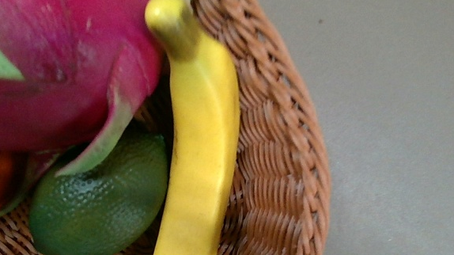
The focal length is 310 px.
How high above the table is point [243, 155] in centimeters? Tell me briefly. Its height is 2.7 centimetres.
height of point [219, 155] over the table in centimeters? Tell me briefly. Its height is 6.2 centimetres.
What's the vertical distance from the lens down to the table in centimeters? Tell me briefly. It's 21.7 centimetres up.
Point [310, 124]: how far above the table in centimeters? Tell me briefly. Its height is 6.6 centimetres.
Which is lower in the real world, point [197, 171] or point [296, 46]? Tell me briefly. Point [296, 46] is lower.
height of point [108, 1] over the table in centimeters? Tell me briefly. Its height is 9.7 centimetres.
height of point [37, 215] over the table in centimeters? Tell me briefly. Its height is 7.3 centimetres.
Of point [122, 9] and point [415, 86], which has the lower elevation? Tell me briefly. Point [415, 86] is lower.
